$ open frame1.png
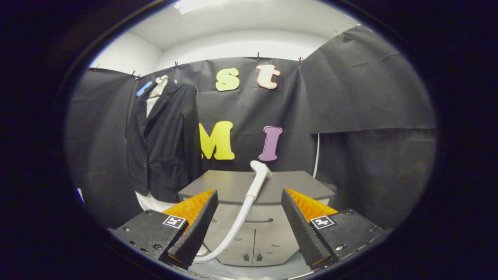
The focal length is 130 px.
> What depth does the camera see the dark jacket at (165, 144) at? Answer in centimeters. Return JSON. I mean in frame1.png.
{"estimate_cm": 42.4}
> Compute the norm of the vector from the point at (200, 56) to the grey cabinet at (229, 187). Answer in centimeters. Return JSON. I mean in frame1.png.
{"estimate_cm": 134.7}
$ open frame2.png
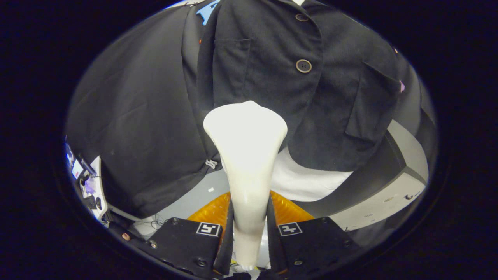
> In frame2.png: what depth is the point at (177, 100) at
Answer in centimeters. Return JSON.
{"estimate_cm": 64.4}
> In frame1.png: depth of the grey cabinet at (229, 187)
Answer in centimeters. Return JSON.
{"estimate_cm": 42.4}
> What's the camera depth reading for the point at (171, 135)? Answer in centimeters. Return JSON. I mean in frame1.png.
{"estimate_cm": 43.5}
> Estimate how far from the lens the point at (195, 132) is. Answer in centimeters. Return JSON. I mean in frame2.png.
{"estimate_cm": 87.3}
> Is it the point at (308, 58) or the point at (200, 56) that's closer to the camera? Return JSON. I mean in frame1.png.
{"estimate": "point at (308, 58)"}
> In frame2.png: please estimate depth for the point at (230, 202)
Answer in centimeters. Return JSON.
{"estimate_cm": 11.0}
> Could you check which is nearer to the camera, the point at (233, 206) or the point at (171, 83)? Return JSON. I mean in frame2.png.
{"estimate": "point at (233, 206)"}
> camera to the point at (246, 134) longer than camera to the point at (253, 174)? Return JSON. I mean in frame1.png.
{"estimate": true}
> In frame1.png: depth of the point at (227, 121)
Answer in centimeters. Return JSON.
{"estimate_cm": 88.7}
